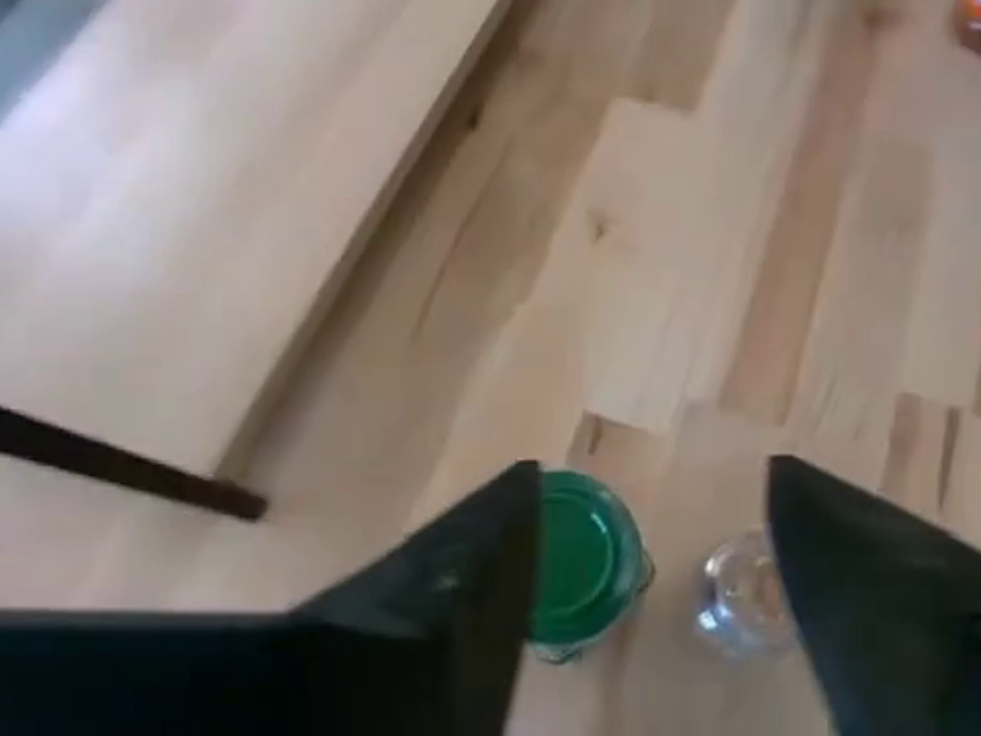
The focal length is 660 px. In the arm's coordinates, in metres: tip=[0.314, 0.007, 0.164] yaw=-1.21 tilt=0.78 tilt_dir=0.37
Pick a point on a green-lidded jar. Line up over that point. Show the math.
Green-lidded jar: pixel (593, 561)
Going straight down, the gripper lands at: (631, 557)
Error right in the picture ~ -0.009 m
Error up in the picture ~ -0.001 m
Picture right, in the arm's axes = (cos(yaw), sin(yaw)) = (cos(-1.21), sin(-1.21)) = (0.353, -0.936)
Picture up, in the arm's axes = (-sin(yaw), cos(yaw)) = (0.936, 0.353)
Move = error right * picture right + error up * picture up = -0.009 * (0.353, -0.936) + (-0.001) * (0.936, 0.353) = (-0.004, 0.008) m
Target = tip + move = (0.314, 0.007) + (-0.004, 0.008) = (0.310, 0.015) m
Length of the move = sqrt((-0.004)**2 + 0.008**2) = 0.009 m
Lined up already (within 0.02 m)? 0.009 < 0.02, so yes
